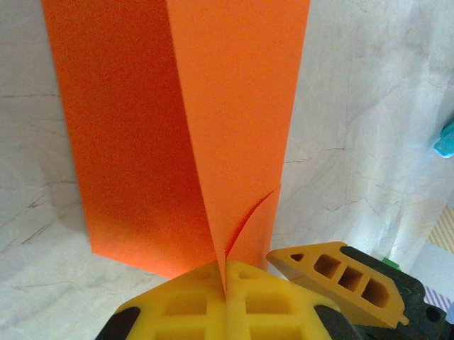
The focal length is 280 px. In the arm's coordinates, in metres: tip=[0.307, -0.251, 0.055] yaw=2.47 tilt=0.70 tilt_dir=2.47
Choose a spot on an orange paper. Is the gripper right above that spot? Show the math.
Orange paper: pixel (177, 88)
Spot straight below the gripper: (186, 241)
Gap right in the picture ≈ 0.002 m
Gap up in the picture ≈ 0.057 m
Picture right, in the arm's axes = (cos(yaw), sin(yaw)) = (cos(2.47), sin(2.47)) = (-0.783, 0.622)
Picture up, in the arm's axes = (-sin(yaw), cos(yaw)) = (-0.622, -0.783)
Move = gap right × picture right + gap up × picture up = 0.002 × (-0.783, 0.622) + 0.057 × (-0.622, -0.783) = (-0.037, -0.043) m
Target = tip + move = (0.307, -0.251) + (-0.037, -0.043) = (0.270, -0.294) m
Length of the move = √((-0.037)² + (-0.043)²) = 0.057 m
Lined up (within 0.02 m)? 0.057 ≥ 0.02, so no
